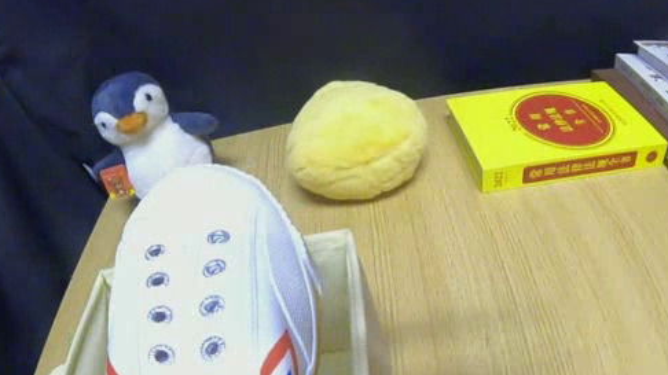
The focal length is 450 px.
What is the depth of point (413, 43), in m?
0.682
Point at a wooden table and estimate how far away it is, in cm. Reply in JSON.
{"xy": [627, 346], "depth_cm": 31.7}
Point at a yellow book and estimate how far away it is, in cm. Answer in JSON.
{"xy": [555, 132], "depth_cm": 48.8}
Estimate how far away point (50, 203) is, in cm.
93.4
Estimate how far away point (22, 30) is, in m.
0.698
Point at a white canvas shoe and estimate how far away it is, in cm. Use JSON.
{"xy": [204, 305], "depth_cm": 15.5}
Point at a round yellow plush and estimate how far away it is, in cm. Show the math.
Location: (358, 138)
Edges: (286, 141), (428, 141)
Size in pixels = 428 − 286 = 142 px
Physical size ≈ 16.7 cm
Depth = focal length × physical size / size in pixels = 450 × 16.7 / 142 = 52.9 cm
